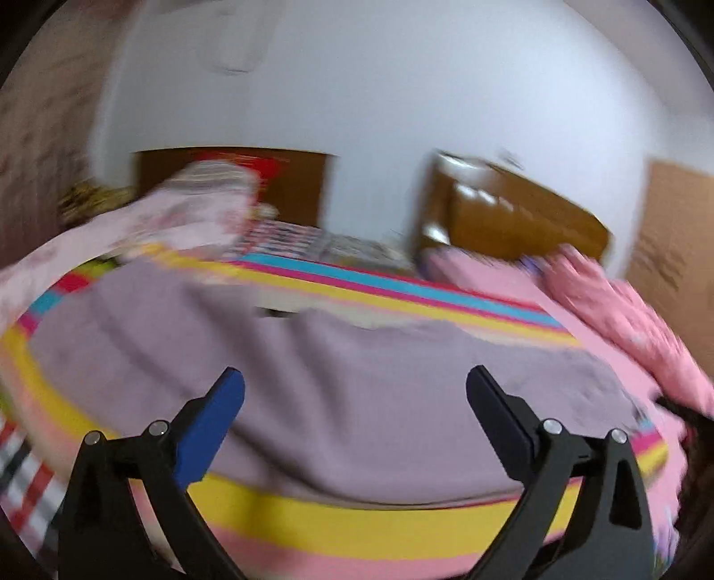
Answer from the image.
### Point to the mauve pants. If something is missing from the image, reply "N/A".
(348, 401)

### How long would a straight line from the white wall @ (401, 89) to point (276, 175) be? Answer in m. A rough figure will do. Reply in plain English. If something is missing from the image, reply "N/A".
Roughly 0.9 m.

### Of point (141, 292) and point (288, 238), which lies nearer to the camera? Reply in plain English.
Point (141, 292) is closer.

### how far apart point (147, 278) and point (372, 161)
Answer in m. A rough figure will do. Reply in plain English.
The distance is about 1.4 m.

